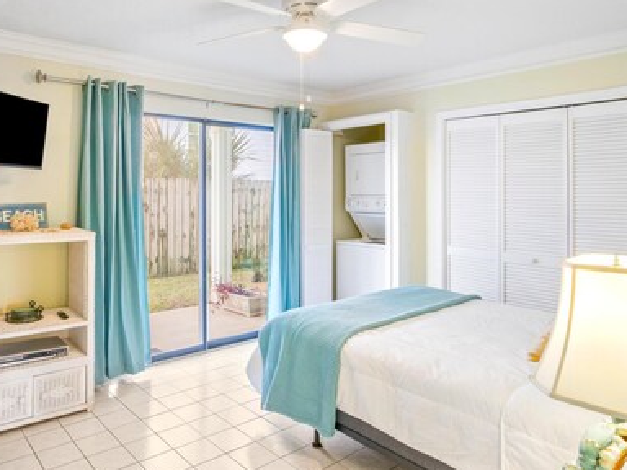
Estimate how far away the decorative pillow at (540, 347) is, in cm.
223.0
